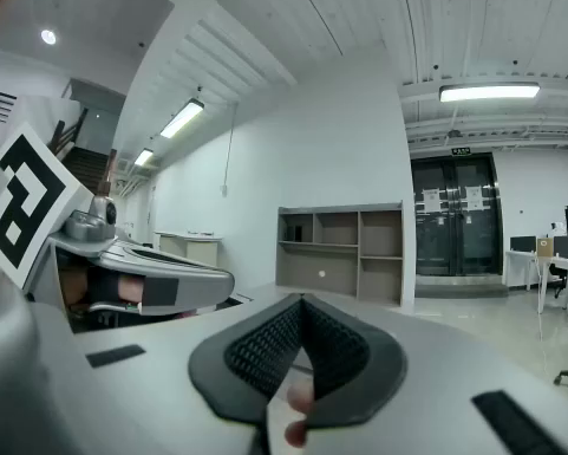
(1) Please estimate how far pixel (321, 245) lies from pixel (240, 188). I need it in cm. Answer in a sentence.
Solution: It's about 116 centimeters.
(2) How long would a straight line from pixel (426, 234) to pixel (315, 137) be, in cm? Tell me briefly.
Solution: Around 300 centimeters.
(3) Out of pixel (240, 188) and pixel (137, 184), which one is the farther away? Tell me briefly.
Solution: Probably pixel (137, 184).
